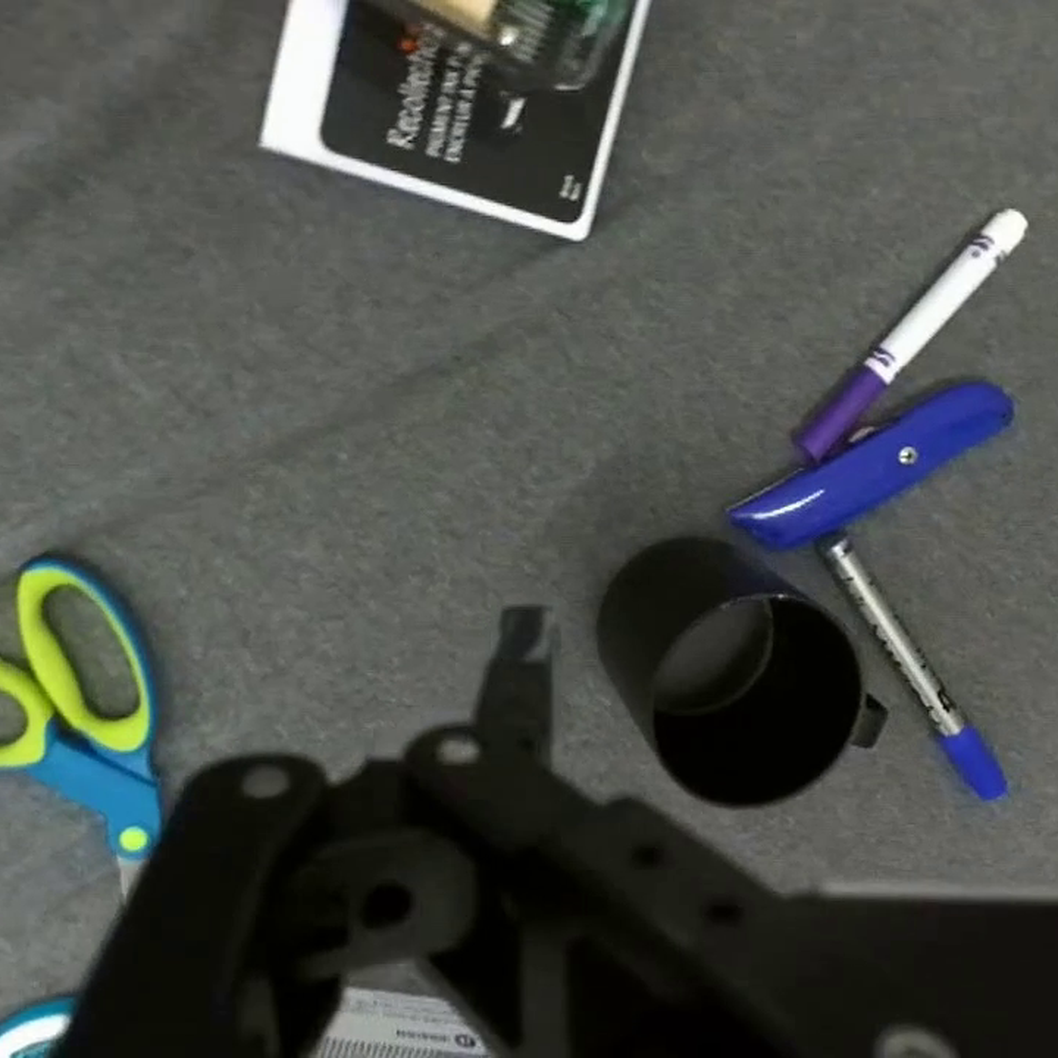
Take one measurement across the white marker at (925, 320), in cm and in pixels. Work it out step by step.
Actual size ≈ 14.2 cm
Opposite edges: (806, 454), (1021, 215)
Size in the image = √((1021 - 806)² + (454 - 215)²) = 321 px
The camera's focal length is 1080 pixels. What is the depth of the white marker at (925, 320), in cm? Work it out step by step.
Distance = focal length × actual size / size in the image = 1080 × 14.2 / 321 = 47.8 cm
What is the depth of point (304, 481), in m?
0.429
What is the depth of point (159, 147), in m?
0.388
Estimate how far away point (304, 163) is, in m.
0.402
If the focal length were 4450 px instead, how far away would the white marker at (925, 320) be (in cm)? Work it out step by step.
Distance = focal length × actual size / size in the image = 4450 × 14.2 / 321 = 196.9 cm
